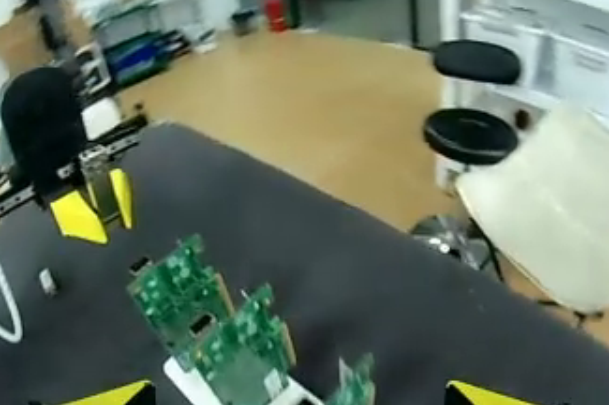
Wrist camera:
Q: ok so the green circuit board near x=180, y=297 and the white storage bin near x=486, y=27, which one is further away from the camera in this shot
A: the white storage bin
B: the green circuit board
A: A
